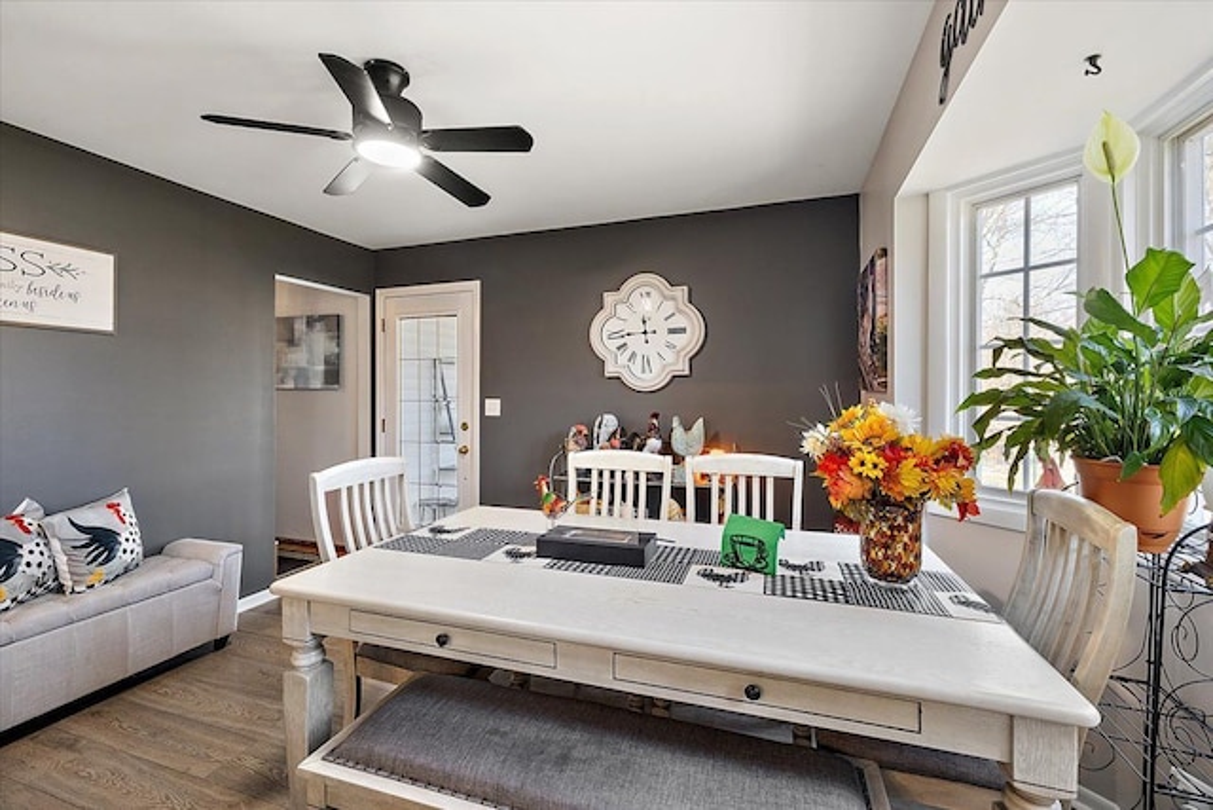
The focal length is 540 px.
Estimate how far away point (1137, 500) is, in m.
1.138
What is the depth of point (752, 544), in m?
1.490
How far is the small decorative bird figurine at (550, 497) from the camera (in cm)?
182.4
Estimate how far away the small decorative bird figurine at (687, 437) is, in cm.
320.5
